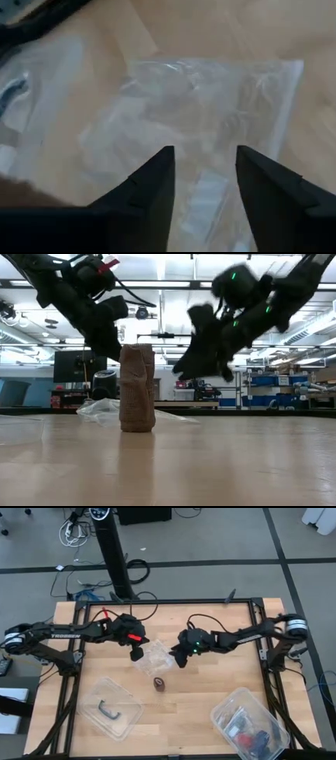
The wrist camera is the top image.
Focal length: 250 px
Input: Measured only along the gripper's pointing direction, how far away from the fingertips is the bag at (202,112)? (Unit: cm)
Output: 11.2 cm more.
